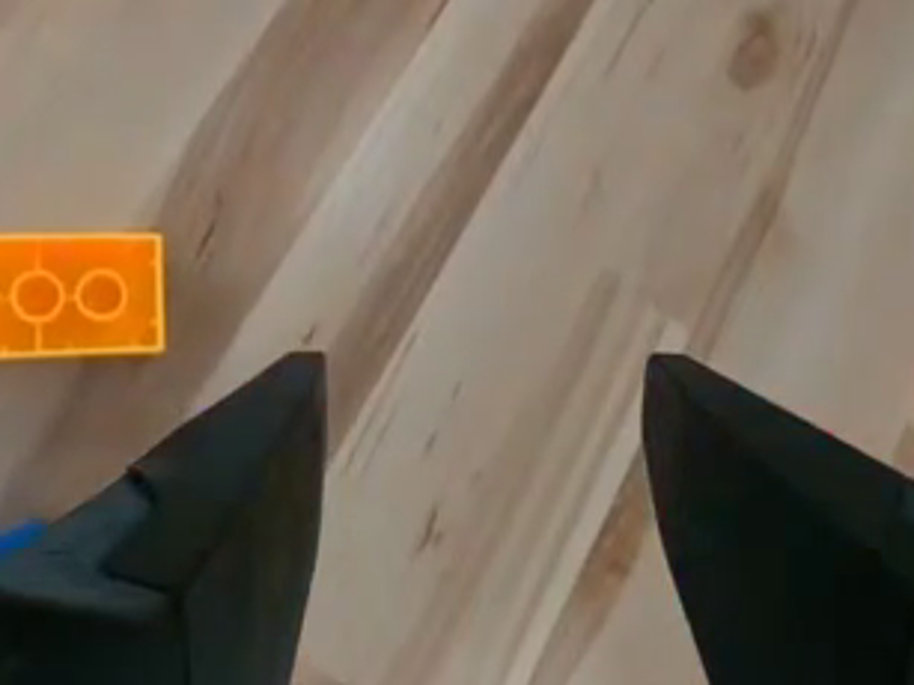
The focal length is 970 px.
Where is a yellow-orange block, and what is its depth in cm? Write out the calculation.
Position in the image: (10, 296)
Edge pixels: (31, 238), (33, 357)
Size in the image = √((33 - 31)² + (357 - 238)²) = 119 px
Actual size ≈ 3.1 cm
Depth = focal length × actual size / size in the image = 970 × 3.1 / 119 = 25.3 cm
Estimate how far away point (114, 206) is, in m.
0.28
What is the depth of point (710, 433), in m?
0.09
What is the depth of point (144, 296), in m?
0.26
